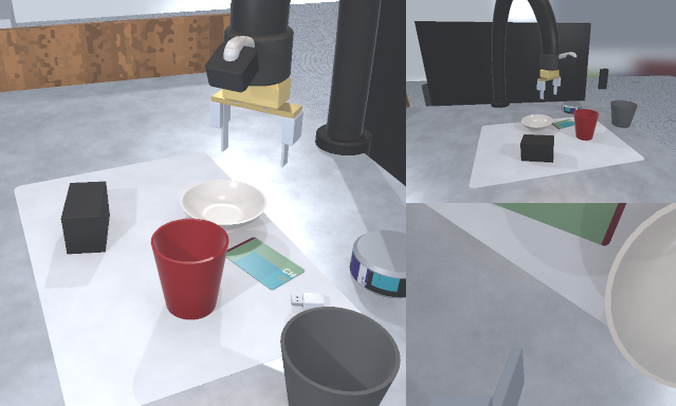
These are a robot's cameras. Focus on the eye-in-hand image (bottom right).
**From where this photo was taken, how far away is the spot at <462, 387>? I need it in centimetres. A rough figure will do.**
28 cm

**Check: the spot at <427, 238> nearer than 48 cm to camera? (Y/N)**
Y

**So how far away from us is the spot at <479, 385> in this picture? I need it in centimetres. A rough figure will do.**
28 cm

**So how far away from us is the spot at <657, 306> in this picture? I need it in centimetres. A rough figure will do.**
24 cm

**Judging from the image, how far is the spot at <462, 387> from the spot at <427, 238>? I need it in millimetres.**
96 mm

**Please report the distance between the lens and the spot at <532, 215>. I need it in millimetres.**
226 mm

